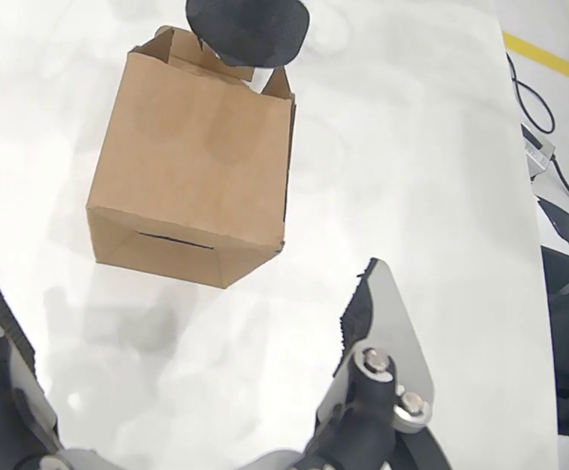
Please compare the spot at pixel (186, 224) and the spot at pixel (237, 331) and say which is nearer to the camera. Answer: The spot at pixel (186, 224)
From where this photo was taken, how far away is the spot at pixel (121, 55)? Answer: 24.1 cm
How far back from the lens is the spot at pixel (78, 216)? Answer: 19.1 cm
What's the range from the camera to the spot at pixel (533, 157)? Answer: 131.2 cm
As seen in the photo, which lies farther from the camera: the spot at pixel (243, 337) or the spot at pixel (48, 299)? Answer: The spot at pixel (243, 337)
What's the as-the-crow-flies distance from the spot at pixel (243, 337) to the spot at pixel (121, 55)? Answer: 21.4 cm
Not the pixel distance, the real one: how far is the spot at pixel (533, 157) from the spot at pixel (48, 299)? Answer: 147.2 cm
